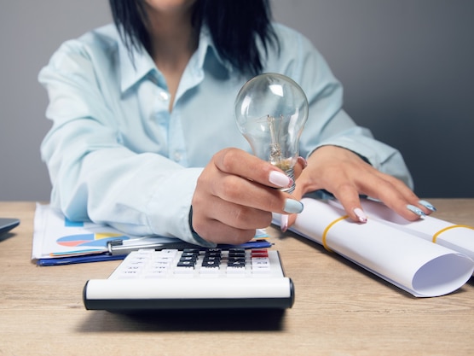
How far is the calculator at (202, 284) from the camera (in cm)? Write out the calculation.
Edge pixels: (83, 287), (293, 283)
Actual span across the view ≈ 15.4 cm
Span in the image = √((293 - 83)² + (287 - 283)²) = 210 px
Focal length ≈ 520 px
Depth = focal length · actual span / span in the image = 520 · 15.4 / 210 = 38.1 cm
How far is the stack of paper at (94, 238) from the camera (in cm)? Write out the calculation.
Edge pixels: (34, 217), (272, 245)
Actual span across the view ≈ 27.5 cm
Span in the image = √((272 - 34)² + (245 - 217)²) = 240 px
Depth = focal length · actual span / span in the image = 520 · 27.5 / 240 = 59.6 cm
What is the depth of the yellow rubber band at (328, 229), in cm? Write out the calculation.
Edge pixels: (345, 215), (328, 251)
Actual span across the view ≈ 4.4 cm
Span in the image = √((345 - 328)² + (251 - 215)²) = 40 px
Depth = focal length · actual span / span in the image = 520 · 4.4 / 40 = 57.2 cm
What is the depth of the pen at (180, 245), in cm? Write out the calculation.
Edge pixels: (107, 248), (268, 241)
Actual span across the view ≈ 17.9 cm
Span in the image = √((268 - 107)² + (248 - 241)²) = 161 px
Depth = focal length · actual span / span in the image = 520 · 17.9 / 161 = 57.8 cm
